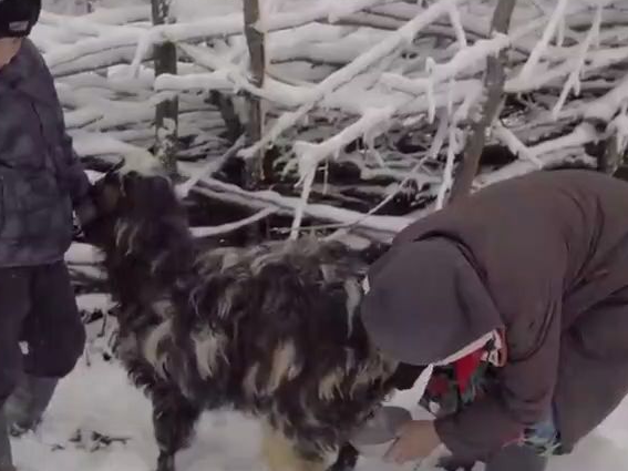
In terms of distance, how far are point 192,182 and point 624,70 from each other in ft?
7.64

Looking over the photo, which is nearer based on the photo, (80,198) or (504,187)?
(504,187)

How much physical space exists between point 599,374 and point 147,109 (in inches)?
94.1

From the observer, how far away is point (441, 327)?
219 cm

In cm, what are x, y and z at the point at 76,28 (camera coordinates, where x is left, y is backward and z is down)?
(104, -376, -91)

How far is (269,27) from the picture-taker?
3593 millimetres

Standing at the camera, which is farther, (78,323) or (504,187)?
(78,323)

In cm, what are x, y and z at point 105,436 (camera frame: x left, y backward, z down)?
(88, -361, 85)

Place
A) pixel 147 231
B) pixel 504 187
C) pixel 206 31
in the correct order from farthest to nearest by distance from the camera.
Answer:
1. pixel 206 31
2. pixel 147 231
3. pixel 504 187

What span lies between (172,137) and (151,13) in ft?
1.84

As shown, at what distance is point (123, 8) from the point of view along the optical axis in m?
3.99

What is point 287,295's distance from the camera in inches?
114

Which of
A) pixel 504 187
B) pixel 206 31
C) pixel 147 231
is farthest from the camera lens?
pixel 206 31

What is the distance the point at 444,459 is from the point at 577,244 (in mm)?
1223

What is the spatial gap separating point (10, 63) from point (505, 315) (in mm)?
1725

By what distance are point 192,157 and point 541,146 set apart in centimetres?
168

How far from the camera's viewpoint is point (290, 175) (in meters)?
4.34

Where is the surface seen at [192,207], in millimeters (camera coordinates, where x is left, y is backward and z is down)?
(603, -4274, -137)

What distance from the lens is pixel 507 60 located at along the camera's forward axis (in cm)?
396

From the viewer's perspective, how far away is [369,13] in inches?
156

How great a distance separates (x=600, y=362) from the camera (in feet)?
8.43

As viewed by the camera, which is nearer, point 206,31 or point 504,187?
point 504,187

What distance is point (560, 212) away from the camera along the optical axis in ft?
7.90
